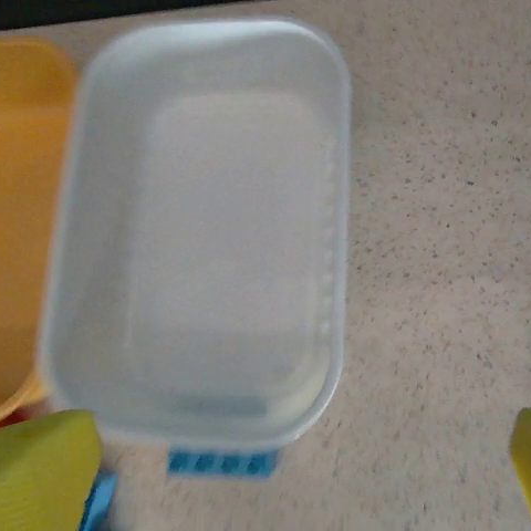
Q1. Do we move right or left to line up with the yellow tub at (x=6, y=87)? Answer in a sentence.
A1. Relative to the gripper, the yellow tub at (x=6, y=87) is on the left.

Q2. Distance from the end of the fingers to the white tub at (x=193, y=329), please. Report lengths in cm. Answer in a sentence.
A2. Measured at the fingertips, my distance to the white tub at (x=193, y=329) is 21 cm.

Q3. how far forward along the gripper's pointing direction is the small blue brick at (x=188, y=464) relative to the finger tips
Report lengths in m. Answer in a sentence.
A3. The approach-axis offset between the TCP and the small blue brick at (x=188, y=464) is 0.11 m.

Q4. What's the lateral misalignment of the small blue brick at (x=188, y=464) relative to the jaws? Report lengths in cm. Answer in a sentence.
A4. The TCP must translate sideways to align with the small blue brick at (x=188, y=464), by 7 cm left.

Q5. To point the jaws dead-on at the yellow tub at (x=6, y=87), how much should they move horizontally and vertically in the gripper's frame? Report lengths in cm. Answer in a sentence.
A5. The in-plane displacement from the gripper axis to the yellow tub at (x=6, y=87) amounts to 22 cm left and 5 cm up.

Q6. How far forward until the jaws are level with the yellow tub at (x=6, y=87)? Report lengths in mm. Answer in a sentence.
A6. Measured along the approach axis, the fingertips are short of the yellow tub at (x=6, y=87) by 272 mm.

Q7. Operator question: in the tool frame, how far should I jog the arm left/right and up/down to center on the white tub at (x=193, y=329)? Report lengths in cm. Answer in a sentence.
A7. Aligning the claw with the white tub at (x=193, y=329) in the end effector's frame takes 7 cm left and 9 cm down.

